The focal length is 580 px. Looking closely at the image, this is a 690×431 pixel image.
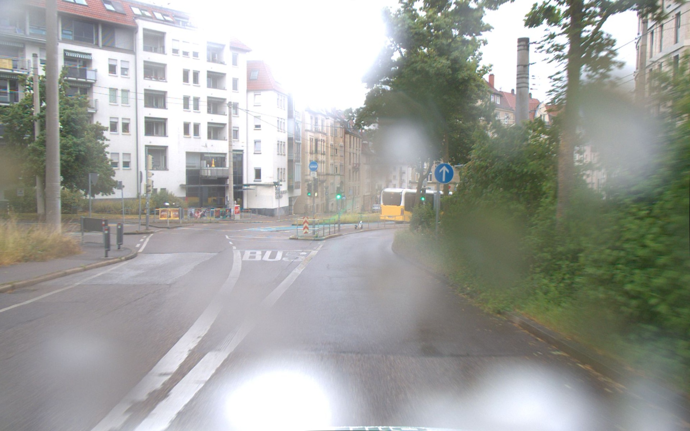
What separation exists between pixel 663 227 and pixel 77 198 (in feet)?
181

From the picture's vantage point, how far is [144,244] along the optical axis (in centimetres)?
2520

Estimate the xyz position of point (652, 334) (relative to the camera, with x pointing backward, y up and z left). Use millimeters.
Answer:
(-5747, -1161, -2987)

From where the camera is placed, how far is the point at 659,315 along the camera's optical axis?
18.4 feet

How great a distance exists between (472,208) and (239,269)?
6.37 m

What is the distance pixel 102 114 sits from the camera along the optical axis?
2270 inches

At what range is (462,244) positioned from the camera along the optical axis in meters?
14.2

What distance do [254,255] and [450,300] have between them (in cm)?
1086

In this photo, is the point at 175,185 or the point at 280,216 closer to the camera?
the point at 175,185

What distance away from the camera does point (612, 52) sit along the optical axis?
8.09 meters

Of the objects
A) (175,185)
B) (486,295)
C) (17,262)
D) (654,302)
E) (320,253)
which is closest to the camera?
(654,302)

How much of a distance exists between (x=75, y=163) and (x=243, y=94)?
30808mm

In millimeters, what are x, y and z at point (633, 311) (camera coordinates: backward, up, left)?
(-6518, -1071, -3178)

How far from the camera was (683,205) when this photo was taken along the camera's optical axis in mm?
5065

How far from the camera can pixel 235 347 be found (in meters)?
6.64

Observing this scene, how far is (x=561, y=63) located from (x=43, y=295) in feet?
32.9

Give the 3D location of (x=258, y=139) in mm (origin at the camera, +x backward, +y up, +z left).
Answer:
(-70897, 8505, 11246)

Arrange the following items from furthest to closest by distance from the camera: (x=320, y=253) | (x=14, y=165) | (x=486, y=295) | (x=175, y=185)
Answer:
(x=175, y=185) → (x=14, y=165) → (x=320, y=253) → (x=486, y=295)

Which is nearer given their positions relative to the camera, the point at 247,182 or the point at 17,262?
the point at 17,262

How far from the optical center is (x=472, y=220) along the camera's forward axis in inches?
509

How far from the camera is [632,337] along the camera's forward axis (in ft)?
20.6

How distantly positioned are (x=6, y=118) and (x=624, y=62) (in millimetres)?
43930

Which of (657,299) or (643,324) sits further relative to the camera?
(643,324)
